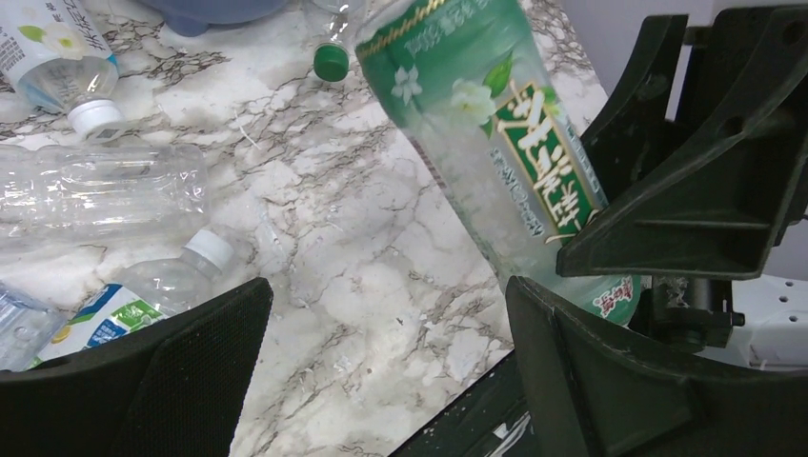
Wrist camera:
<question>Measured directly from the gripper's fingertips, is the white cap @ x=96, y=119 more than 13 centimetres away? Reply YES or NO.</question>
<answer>YES</answer>
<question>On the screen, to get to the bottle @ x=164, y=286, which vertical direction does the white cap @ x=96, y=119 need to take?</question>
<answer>down</answer>
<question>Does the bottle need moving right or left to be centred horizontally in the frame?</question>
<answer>right</answer>
